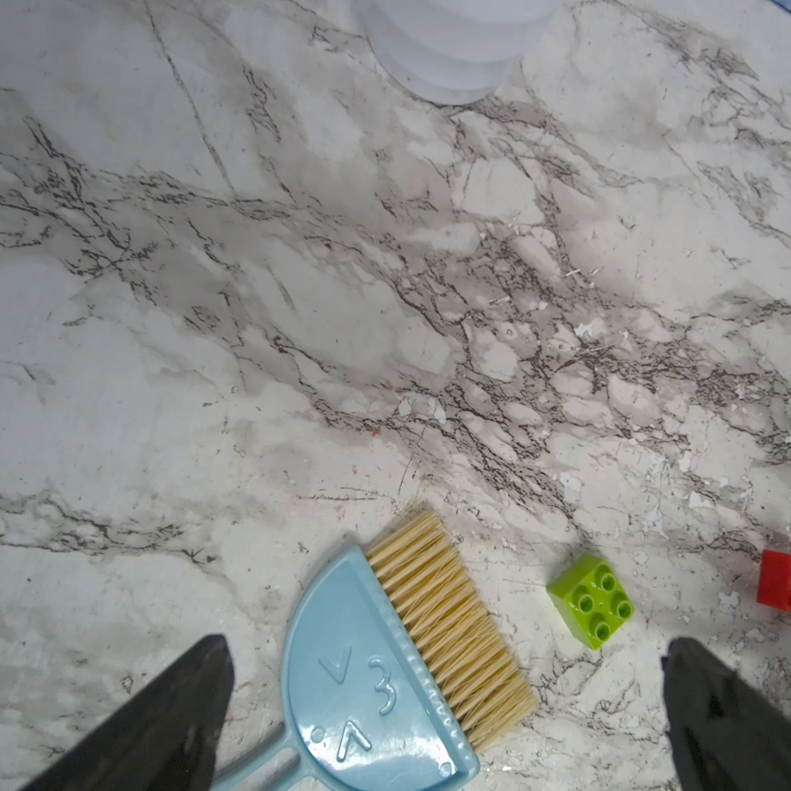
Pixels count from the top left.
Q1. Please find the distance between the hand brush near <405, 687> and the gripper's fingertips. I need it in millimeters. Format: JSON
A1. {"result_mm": 147}

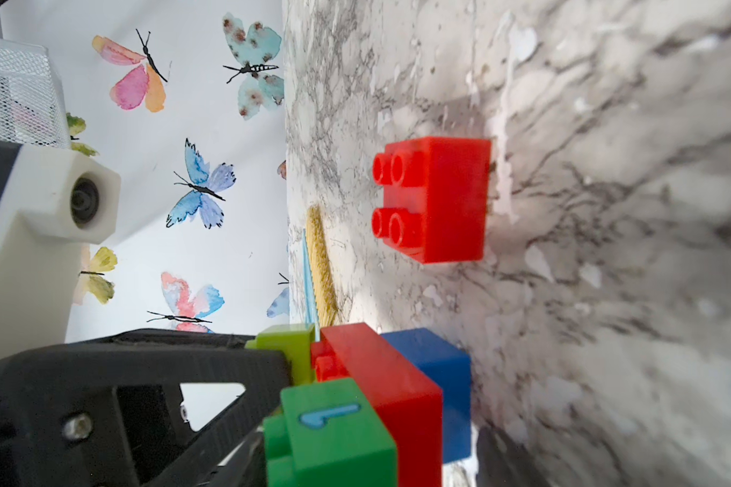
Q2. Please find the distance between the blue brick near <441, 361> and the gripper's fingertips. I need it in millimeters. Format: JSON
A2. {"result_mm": 32}

